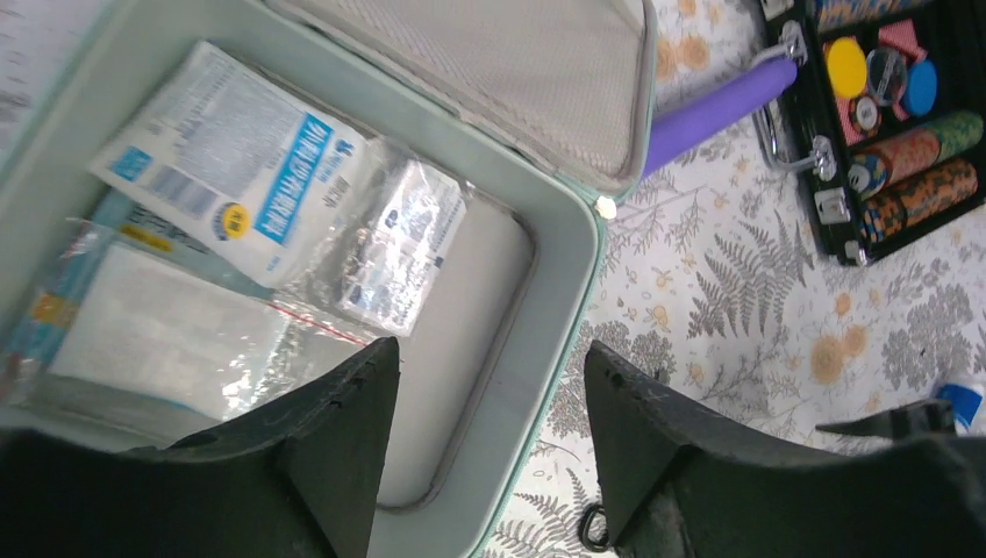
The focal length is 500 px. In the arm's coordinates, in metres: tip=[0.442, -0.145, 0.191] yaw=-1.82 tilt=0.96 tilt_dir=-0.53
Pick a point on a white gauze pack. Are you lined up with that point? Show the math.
White gauze pack: at (234, 159)
Going straight down, the gripper lands at: (393, 323)
Gap right in the picture: about -0.086 m
Gap up in the picture: about 0.086 m
Picture right, in the arm's axes = (cos(yaw), sin(yaw)) = (cos(-1.82), sin(-1.82)) = (-0.247, -0.969)
Picture up, in the arm's axes = (-sin(yaw), cos(yaw)) = (0.969, -0.247)
Move = gap right * picture right + gap up * picture up = -0.086 * (-0.247, -0.969) + 0.086 * (0.969, -0.247) = (0.105, 0.062) m
Target = tip + move = (0.442, -0.145) + (0.105, 0.062) = (0.547, -0.083) m
Length of the move = sqrt(0.105^2 + 0.062^2) = 0.122 m
Lined up (within 0.02 m)? 0.122 >= 0.02, so no
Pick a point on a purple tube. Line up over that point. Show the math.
Purple tube: at (690, 124)
Going straight down, the gripper lands at: (393, 323)
Gap right in the picture: about 0.204 m
Gap up in the picture: about 0.140 m
Picture right, in the arm's axes = (cos(yaw), sin(yaw)) = (cos(-1.82), sin(-1.82)) = (-0.247, -0.969)
Picture up, in the arm's axes = (-sin(yaw), cos(yaw)) = (0.969, -0.247)
Move = gap right * picture right + gap up * picture up = 0.204 * (-0.247, -0.969) + 0.140 * (0.969, -0.247) = (0.085, -0.232) m
Target = tip + move = (0.442, -0.145) + (0.085, -0.232) = (0.527, -0.377) m
Length of the move = sqrt(0.085^2 + (-0.232)^2) = 0.247 m
Lined up before the move (within 0.02 m)? 0.247 >= 0.02, so no
